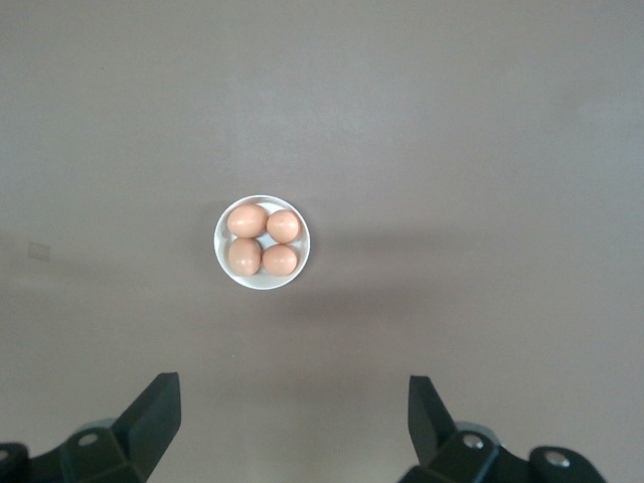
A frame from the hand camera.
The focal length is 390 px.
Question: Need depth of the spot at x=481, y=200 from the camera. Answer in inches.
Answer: 20.4 in or so.

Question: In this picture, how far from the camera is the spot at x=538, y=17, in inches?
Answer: Roughly 18.9 in.

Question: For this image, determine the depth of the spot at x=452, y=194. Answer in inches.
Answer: It's 20.4 in away.

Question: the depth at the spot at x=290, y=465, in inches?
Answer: It's 23.1 in away.

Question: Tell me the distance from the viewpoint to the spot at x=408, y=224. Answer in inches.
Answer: About 20.7 in.

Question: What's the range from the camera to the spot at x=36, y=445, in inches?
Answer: Close to 22.9 in.

